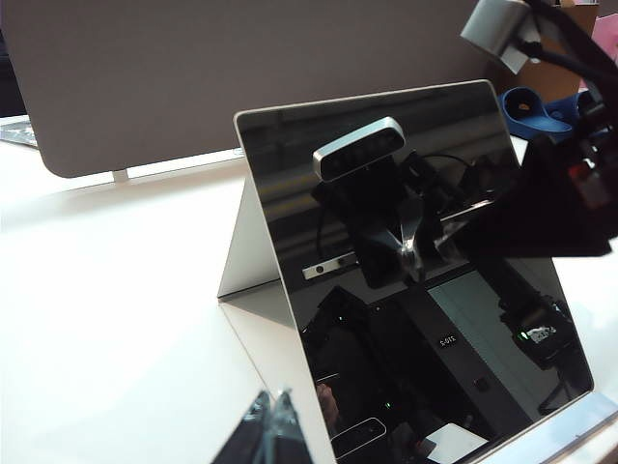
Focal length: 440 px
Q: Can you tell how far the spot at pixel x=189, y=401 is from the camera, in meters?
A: About 0.31 m.
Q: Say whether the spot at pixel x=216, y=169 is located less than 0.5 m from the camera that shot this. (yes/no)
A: No
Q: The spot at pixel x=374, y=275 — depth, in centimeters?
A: 27 cm or so.
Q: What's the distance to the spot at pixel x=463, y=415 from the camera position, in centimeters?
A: 28 cm or so.
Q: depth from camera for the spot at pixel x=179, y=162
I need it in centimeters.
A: Looks like 78 cm.
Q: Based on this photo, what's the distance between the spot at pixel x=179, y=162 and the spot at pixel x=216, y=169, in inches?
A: About 3 in, straight-line.
